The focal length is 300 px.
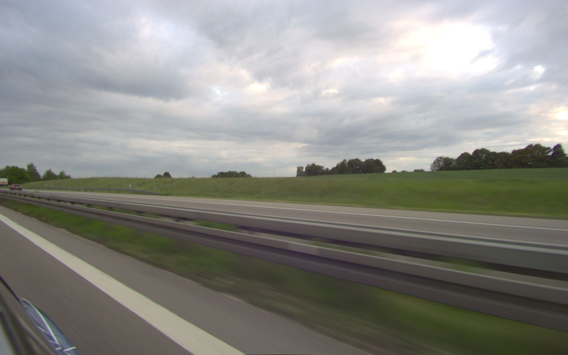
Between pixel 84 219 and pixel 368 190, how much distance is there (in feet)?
67.1

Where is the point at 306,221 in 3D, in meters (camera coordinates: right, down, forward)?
(1.21, 1.98, 13.28)

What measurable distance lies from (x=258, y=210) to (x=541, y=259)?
16.5 meters

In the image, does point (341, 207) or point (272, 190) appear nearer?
point (341, 207)

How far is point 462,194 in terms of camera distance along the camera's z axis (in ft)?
65.3

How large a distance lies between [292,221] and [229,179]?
103 ft

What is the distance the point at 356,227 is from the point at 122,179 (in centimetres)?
7292

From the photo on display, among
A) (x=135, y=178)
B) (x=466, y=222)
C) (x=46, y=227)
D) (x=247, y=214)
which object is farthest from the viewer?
(x=135, y=178)

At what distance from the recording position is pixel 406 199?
20.7 metres

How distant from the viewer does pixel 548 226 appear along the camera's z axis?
36.9 ft

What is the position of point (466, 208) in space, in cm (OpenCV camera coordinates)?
(1092, 183, 1724)

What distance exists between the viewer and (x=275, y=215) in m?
15.8

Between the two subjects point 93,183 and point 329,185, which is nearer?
point 329,185

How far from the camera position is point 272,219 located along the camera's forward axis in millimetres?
13991

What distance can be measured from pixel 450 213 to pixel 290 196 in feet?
50.6

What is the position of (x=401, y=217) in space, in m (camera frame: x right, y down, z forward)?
(5.88, 1.92, 14.30)

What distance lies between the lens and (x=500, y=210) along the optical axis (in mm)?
16362

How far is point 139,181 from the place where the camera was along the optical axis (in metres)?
62.5

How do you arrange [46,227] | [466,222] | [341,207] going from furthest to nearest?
[341,207] > [466,222] > [46,227]

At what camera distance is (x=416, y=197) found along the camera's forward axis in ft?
68.9

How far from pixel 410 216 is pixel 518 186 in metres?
12.0

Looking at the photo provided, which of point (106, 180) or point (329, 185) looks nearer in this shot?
point (329, 185)

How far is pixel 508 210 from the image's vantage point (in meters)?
16.4
